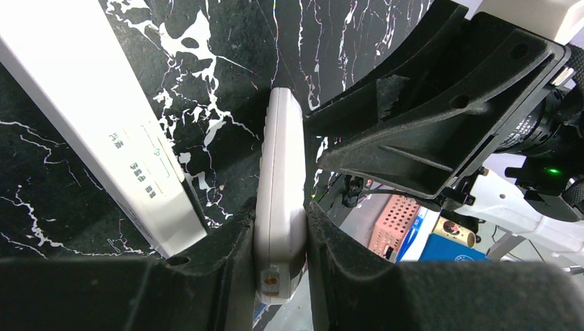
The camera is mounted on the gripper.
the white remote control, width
0.8in

